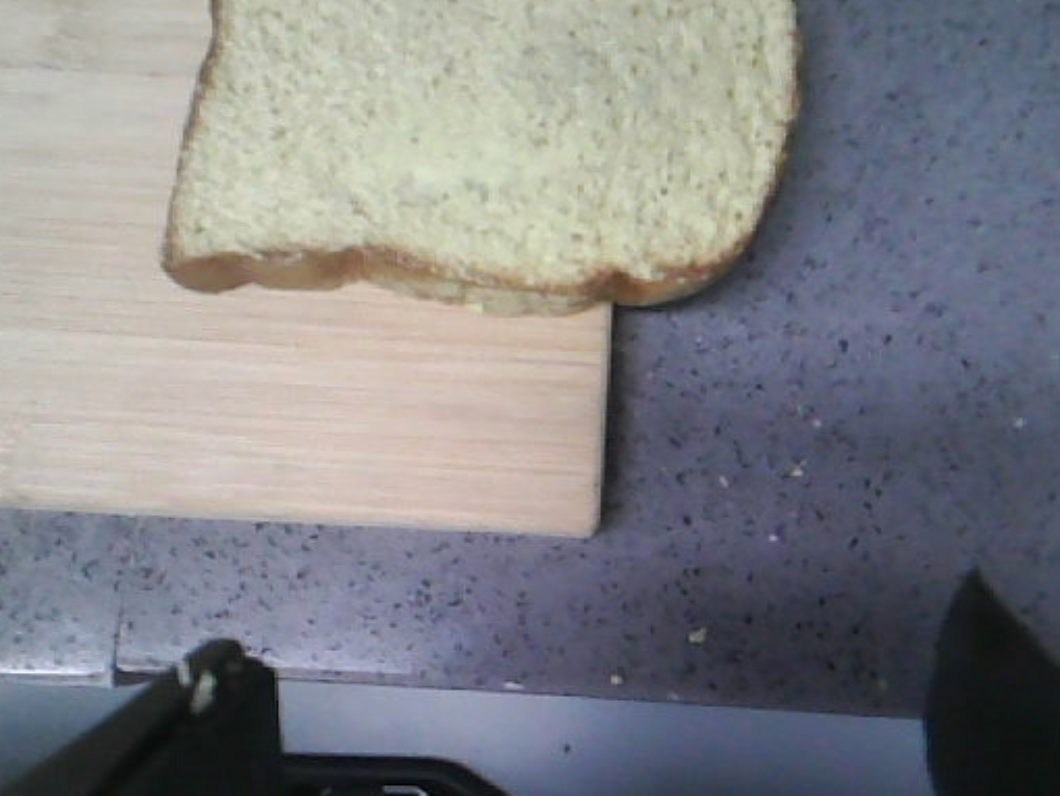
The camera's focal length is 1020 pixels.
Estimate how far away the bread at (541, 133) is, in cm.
23.9
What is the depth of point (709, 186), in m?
0.24
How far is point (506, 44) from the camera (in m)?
0.25
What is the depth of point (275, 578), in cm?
25.4
